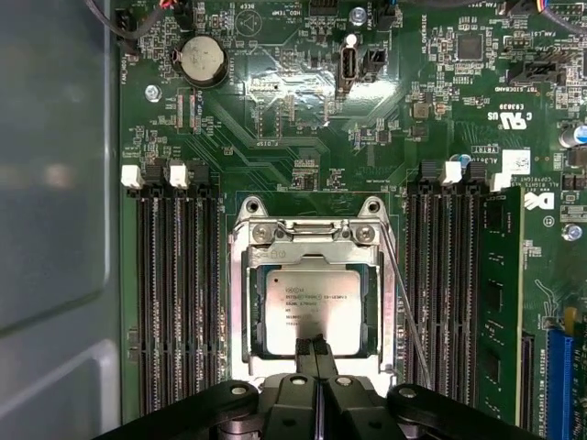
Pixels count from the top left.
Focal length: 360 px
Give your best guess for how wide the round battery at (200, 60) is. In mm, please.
24 millimetres
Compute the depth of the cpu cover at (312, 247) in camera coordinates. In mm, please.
162 millimetres
